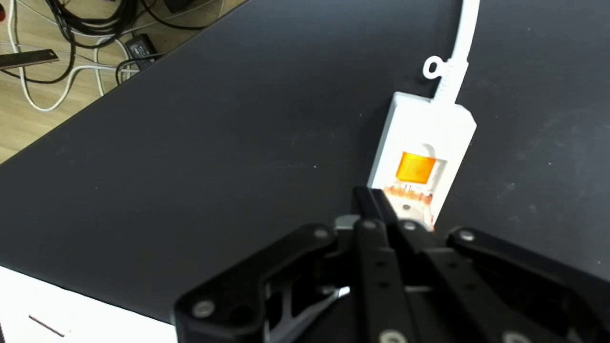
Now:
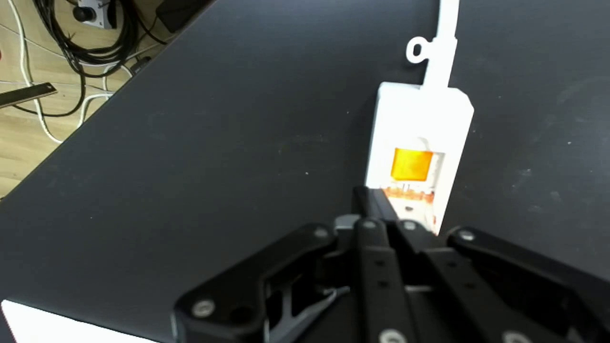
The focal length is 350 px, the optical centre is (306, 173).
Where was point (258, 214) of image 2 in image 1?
[262, 200]
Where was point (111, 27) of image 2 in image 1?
[110, 0]
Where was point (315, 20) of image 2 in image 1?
[343, 28]
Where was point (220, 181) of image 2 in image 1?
[231, 165]
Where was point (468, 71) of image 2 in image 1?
[473, 90]
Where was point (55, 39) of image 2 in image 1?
[49, 4]
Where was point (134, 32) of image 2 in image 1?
[133, 7]
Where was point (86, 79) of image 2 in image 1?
[77, 48]
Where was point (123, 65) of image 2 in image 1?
[117, 40]
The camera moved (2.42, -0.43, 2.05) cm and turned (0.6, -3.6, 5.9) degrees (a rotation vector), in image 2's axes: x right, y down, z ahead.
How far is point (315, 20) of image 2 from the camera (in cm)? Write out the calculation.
Same point in image 1: (343, 28)
Lens distortion: small
With the camera's turn undone = (343, 28) rotated by (-0.6, 3.6, -5.9) degrees = (350, 27)
Disparity in x = 350 − 315 = 35 px
Pixels from centre = 350 − 306 = 44 px
Depth = (focal length × move right − pixels from centre × move ahead) / disparity = (350 × 2.42 − 44 × 2.05) / 35 = (847 − 90.2) / 35 = 756.8 / 35 = 21.6 cm
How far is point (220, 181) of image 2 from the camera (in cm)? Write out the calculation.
Same point in image 1: (231, 165)
Lens distortion: small
With the camera's turn undone = (231, 165) rotated by (-0.6, 3.6, -5.9) degrees = (253, 175)
Disparity in x = 253 − 220 = 33 px
Pixels from centre = 253 − 306 = -53 px
Depth = (focal length × move right − pixels from centre × move ahead) / disparity = (350 × 2.42 − (-53) × 2.05) / 33 = (847 − (-108.65)) / 33 = 955.65 / 33 = 29.0 cm
